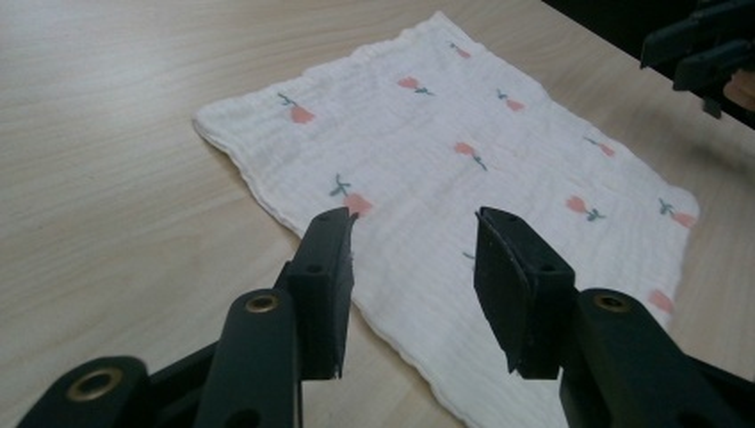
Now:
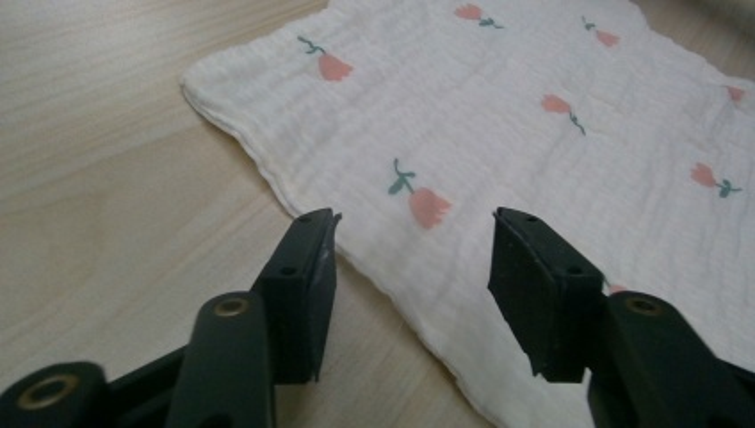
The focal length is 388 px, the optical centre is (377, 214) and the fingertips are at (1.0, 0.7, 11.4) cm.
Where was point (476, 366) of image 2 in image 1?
[446, 371]
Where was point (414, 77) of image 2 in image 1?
[360, 124]
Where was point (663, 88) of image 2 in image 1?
[552, 142]
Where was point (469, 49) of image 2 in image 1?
[404, 107]
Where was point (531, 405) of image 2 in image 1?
[495, 405]
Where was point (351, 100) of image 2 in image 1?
[311, 136]
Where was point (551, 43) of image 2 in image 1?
[469, 107]
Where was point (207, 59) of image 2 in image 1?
[212, 104]
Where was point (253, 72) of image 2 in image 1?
[244, 114]
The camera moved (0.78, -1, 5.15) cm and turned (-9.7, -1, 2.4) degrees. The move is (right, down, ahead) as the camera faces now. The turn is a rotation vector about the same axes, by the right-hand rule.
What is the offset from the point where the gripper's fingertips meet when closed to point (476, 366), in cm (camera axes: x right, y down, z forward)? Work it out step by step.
Match in image 1: (446, 371)
Lens distortion: small
With the camera's turn undone = (446, 371) rotated by (9.7, 1, -2.4) degrees = (454, 296)
Shift in y = 296 - 366 = -70 px
Pixels from centre = 296 - 214 = 82 px
Depth = (focal length · move down - pixels from centre · move ahead) / shift = (388 · (-1) - 82 · 5.15) / (-70) = (-388 - 422.3) / (-70) = -810.3 / (-70) = 11.6 cm
Right of the camera = (x - centre x) · depth / focal length = (476 - 377) · 11.6 / 388 = 3.0 cm
Down from the camera = (y - centre y) · depth / focal length = (366 - 214) · 11.6 / 388 = 4.5 cm
Offset = (right, down, depth) - fingertips = (3.0, 4.5, 11.6) - (1.0, 0.7, 11.4) = (2.0, 3.8, 0.2) cm
Between the fingers? no
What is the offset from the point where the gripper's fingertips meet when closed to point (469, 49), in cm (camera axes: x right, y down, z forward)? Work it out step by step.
Match in image 1: (404, 107)
Lens distortion: too large to triangulate
Depth ≈ 20.3 cm
Right of the camera = (x - centre x) · depth / focal length = (469 - 377) · 20.3 / 388 = 4.8 cm
Down from the camera = (y - centre y) · depth / focal length = (49 - 214) · 20.3 / 388 = -8.6 cm
Offset = (right, down, depth) - fingertips = (4.8, -8.6, 20.3) - (1.0, 0.7, 11.4) = (3.8, -9.3, 8.9) cm
Between the fingers? no
